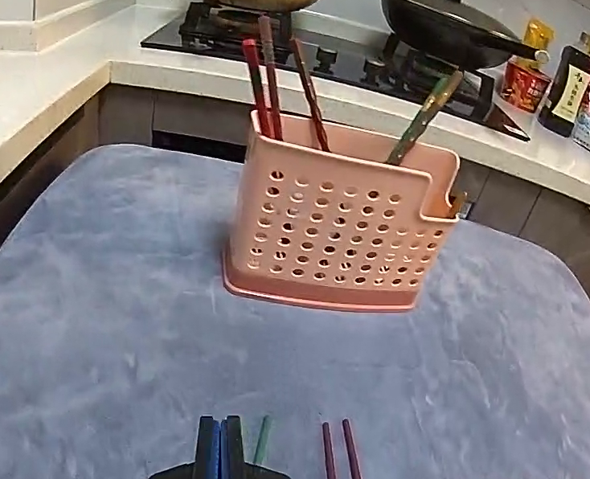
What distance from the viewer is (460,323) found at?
1.557ft

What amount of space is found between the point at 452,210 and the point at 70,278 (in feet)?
1.108

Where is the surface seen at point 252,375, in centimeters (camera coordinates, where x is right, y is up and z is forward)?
(-3.0, -10.0, 35.4)

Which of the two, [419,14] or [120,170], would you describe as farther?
[419,14]

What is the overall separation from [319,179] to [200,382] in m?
0.171

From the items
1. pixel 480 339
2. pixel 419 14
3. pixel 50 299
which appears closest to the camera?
pixel 50 299

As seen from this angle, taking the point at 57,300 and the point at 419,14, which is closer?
the point at 57,300

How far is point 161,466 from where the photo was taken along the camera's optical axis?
10.73 inches

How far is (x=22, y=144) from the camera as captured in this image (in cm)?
48.2

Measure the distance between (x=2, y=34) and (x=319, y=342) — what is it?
2.384 feet

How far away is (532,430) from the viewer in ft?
1.247

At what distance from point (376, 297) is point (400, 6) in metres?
0.728

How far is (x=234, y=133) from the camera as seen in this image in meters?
0.814

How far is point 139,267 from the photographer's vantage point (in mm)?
419

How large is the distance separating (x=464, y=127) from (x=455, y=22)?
216mm

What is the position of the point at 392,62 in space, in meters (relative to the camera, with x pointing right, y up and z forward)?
(0.229, 0.403, 1.064)

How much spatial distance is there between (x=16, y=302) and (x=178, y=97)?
1.687 ft

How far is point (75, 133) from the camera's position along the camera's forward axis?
0.647 metres

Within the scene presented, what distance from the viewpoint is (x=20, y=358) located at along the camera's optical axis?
1.004 feet

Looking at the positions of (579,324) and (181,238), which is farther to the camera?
(579,324)

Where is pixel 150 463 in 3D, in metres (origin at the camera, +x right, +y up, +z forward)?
(-0.087, -0.137, 0.273)

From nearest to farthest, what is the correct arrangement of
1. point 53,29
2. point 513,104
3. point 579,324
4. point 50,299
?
point 50,299
point 579,324
point 53,29
point 513,104

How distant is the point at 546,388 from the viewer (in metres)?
0.428
